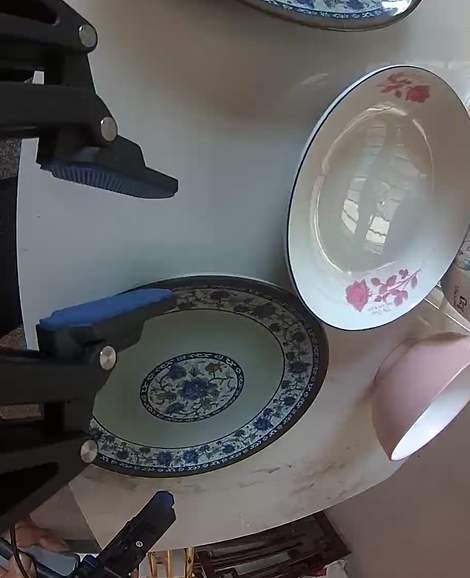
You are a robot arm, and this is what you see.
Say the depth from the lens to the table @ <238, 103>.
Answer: Estimated at 5.2 in.
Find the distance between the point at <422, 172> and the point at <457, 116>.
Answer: Estimated: 2.1 in.
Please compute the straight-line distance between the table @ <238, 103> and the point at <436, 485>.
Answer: ~65.1 in
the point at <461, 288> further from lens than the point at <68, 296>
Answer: yes
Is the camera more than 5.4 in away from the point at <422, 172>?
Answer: yes
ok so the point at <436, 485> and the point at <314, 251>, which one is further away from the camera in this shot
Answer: Looks like the point at <436, 485>.
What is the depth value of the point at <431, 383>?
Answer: 8.4 in from the camera.
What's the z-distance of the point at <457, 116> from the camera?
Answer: 5.7 in or so.
